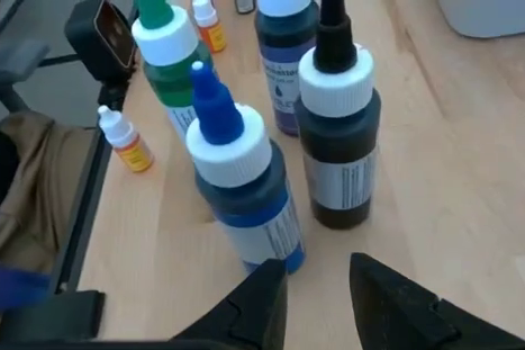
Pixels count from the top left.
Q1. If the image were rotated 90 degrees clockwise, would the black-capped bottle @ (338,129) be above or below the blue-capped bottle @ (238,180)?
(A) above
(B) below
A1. (B)

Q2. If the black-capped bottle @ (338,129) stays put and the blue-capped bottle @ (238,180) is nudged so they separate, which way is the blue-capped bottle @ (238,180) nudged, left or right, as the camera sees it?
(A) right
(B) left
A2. (B)

